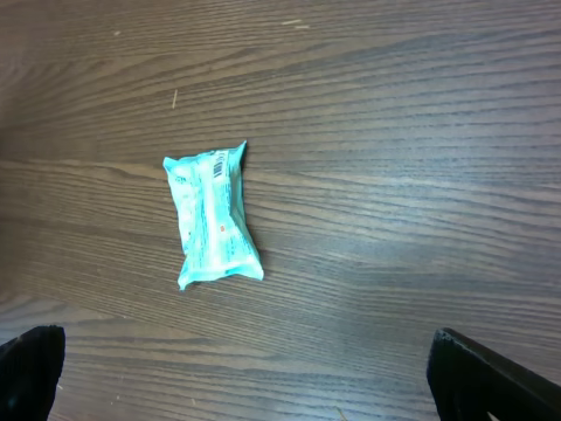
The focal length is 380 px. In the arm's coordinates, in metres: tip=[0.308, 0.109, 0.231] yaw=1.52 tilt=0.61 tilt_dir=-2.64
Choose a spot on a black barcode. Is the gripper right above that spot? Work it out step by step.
Black barcode: pixel (221, 157)
Spot straight below the gripper: (343, 272)
Error right in the picture ≈ -0.106 m
Error up in the picture ≈ 0.103 m
Picture right, in the arm's axes = (cos(yaw), sin(yaw)) = (cos(1.52), sin(1.52)) = (0.051, 0.999)
Picture up, in the arm's axes = (-sin(yaw), cos(yaw)) = (-0.999, 0.051)
Move = error right × picture right + error up × picture up = -0.106 × (0.051, 0.999) + 0.103 × (-0.999, 0.051) = (-0.108, -0.101) m
Goal = tip + move = (0.308, 0.109) + (-0.108, -0.101) = (0.200, 0.008) m
Distance to move = √((-0.108)² + (-0.101)²) = 0.148 m
Lined up (within 0.02 m)? 0.148 ≥ 0.02, so no
